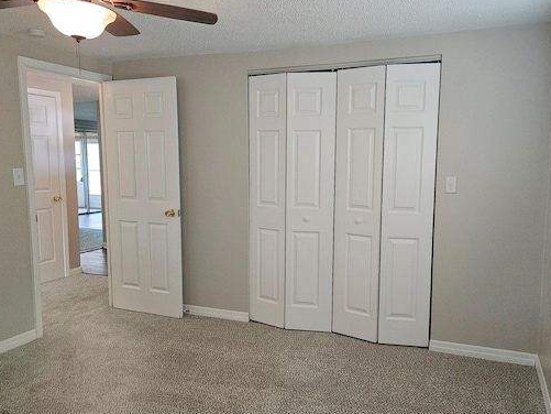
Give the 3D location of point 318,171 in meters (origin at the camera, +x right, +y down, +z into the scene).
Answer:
(0.34, -0.28, 3.21)

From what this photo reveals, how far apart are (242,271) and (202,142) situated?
1.16m

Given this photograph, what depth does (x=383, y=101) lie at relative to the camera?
2898mm

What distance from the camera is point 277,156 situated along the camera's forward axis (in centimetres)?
332

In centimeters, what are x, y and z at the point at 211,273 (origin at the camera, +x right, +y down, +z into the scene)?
(-56, 59, 368)

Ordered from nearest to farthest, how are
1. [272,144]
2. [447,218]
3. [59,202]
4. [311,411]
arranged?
[311,411] < [447,218] < [272,144] < [59,202]

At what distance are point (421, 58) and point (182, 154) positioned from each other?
2.11m

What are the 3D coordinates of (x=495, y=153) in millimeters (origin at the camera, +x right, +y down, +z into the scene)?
(1467, -355, 2654)

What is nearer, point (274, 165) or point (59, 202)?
point (274, 165)

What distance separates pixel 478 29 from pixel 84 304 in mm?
4034

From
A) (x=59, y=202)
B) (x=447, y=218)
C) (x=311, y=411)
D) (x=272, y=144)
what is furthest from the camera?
(x=59, y=202)

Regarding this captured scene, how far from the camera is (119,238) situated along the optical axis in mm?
3843

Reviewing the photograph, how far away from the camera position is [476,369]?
104 inches

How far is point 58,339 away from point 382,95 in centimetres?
304

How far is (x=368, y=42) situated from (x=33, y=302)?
3.18 meters

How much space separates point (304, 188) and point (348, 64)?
99cm

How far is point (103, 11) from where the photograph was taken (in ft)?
5.76

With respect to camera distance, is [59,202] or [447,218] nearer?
[447,218]

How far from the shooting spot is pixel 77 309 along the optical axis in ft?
12.8

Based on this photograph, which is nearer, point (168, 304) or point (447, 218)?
point (447, 218)

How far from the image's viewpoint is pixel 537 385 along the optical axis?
2403 millimetres

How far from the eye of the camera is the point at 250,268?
11.6ft

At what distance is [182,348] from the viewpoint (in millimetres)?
3056
